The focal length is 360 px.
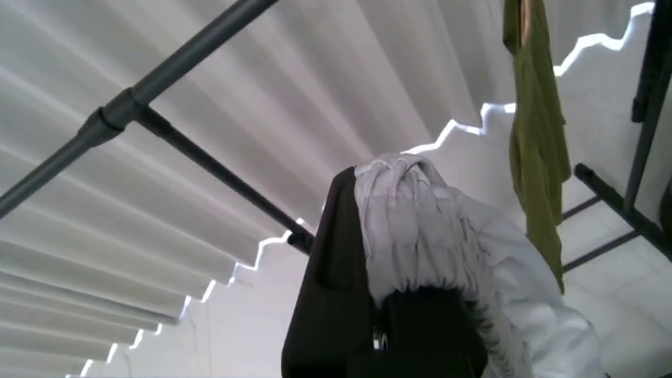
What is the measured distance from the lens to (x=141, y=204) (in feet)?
4.378

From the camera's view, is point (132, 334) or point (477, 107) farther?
point (132, 334)

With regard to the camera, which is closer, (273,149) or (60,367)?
(273,149)

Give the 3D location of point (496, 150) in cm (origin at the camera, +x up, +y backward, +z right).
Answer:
(15.2, -141.2, 63.8)

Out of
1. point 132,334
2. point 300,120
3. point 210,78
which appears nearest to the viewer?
point 210,78

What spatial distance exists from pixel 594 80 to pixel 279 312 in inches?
62.50

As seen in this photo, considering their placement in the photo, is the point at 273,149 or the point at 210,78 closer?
the point at 210,78

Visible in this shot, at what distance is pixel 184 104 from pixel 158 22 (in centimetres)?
26.2

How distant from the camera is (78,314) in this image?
1.562 metres

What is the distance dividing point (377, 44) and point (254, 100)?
44.2cm

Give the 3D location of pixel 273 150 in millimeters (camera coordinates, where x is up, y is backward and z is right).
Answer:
(147, -1358, -238)

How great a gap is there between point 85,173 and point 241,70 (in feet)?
2.102

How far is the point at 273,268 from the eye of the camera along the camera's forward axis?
5.561ft

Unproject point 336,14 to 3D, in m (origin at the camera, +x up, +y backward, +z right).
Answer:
(0.512, -1.033, 0.000)

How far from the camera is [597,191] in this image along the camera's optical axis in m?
1.128

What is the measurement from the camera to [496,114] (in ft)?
4.876

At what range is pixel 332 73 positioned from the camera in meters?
1.164

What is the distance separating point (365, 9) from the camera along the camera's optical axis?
1.042 meters

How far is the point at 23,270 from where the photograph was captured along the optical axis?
1297 mm

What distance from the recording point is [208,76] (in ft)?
3.534

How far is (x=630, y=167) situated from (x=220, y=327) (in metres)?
1.749

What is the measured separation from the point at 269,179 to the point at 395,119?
0.556 metres

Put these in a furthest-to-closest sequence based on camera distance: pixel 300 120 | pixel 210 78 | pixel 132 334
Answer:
pixel 132 334
pixel 300 120
pixel 210 78
